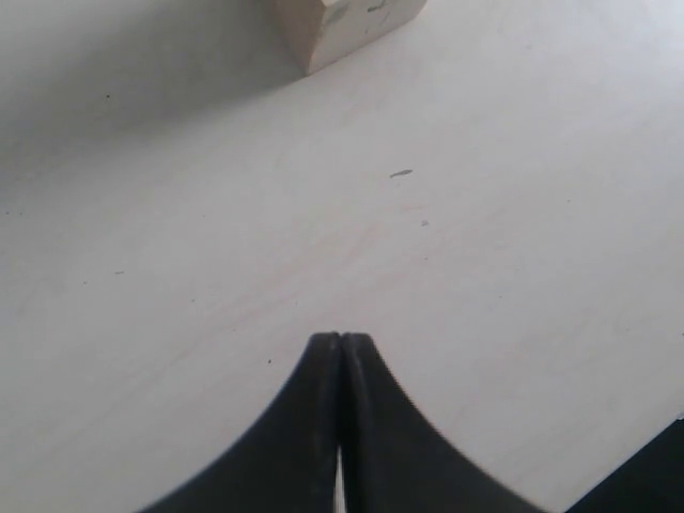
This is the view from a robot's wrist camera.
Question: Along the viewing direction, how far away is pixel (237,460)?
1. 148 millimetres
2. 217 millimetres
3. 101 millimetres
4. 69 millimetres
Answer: 4. 69 millimetres

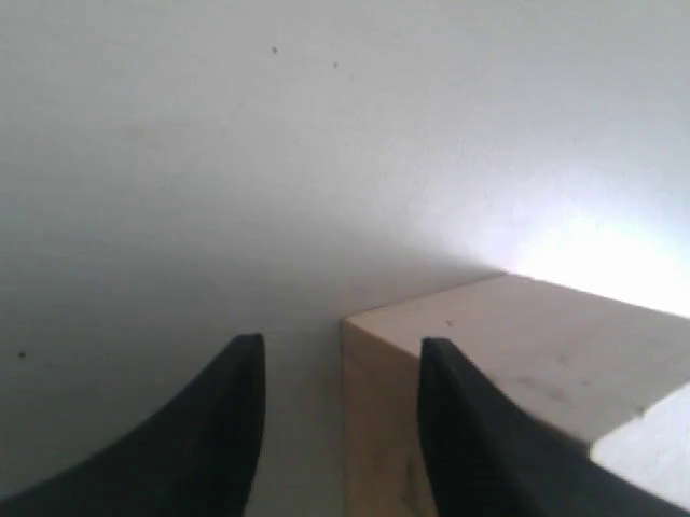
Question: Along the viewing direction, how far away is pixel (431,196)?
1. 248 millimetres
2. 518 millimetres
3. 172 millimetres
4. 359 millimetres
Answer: 3. 172 millimetres

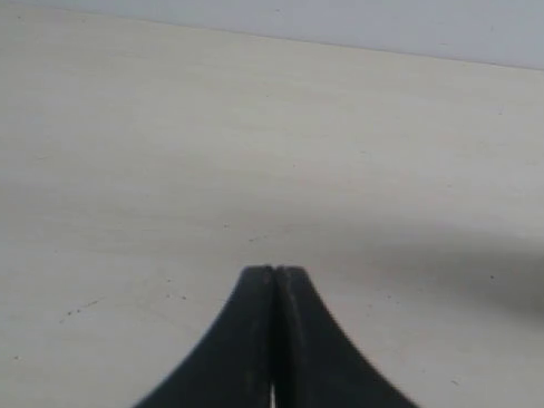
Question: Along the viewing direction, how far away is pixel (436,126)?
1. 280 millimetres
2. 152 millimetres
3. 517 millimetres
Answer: 3. 517 millimetres

